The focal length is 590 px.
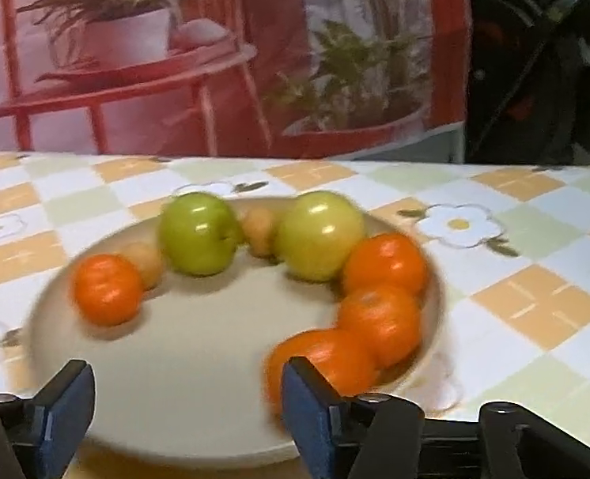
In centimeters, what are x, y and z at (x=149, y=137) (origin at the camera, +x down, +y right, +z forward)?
(-17.6, -24.6, 98.0)

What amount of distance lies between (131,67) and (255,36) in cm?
22.7

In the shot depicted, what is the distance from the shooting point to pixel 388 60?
1139 millimetres

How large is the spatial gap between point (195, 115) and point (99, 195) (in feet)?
1.932

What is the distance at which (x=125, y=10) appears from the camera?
86.7 centimetres

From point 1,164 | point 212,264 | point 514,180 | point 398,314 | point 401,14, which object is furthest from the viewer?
point 401,14

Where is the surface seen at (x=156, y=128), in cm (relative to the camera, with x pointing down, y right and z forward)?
(-19.0, -23.4, 97.7)

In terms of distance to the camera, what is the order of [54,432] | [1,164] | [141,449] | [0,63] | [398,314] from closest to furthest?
[54,432] < [141,449] < [398,314] < [1,164] < [0,63]

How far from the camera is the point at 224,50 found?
38.47 inches

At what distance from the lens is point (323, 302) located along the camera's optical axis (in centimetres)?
29.6

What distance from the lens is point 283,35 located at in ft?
3.343

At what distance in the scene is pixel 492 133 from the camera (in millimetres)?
1339

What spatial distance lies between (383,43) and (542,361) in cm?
97.4

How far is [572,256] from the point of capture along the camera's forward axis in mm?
320

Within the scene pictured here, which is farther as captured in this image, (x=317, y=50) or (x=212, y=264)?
(x=317, y=50)

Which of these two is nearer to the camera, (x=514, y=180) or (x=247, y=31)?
(x=514, y=180)

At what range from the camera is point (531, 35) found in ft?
3.652

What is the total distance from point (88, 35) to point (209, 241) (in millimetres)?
698

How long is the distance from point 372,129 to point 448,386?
99.5cm

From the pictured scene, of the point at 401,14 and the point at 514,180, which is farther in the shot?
the point at 401,14

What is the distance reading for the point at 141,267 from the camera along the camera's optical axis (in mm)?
301

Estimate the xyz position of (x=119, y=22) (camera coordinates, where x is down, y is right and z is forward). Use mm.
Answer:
(-350, -271, 871)

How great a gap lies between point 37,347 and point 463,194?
0.946ft
